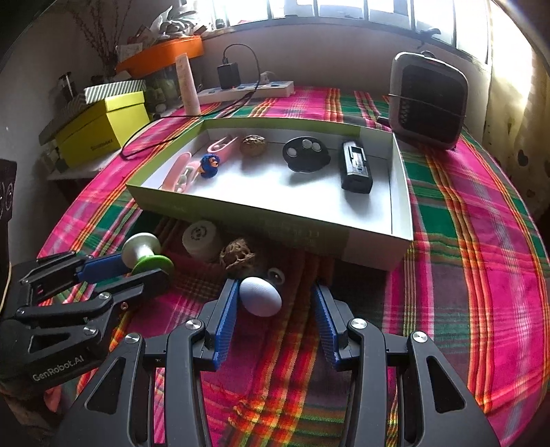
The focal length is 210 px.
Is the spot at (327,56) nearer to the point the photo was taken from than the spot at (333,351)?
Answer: nope
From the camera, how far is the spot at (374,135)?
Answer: Its depth is about 7.5 inches.
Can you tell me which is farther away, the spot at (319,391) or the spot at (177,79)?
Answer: Farther: the spot at (177,79)
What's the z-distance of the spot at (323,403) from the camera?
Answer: Somewhere near 3.2 inches.
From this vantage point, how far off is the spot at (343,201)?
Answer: Maybe 6.7 inches.
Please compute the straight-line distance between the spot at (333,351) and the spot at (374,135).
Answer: Best guess: 8.2 inches.
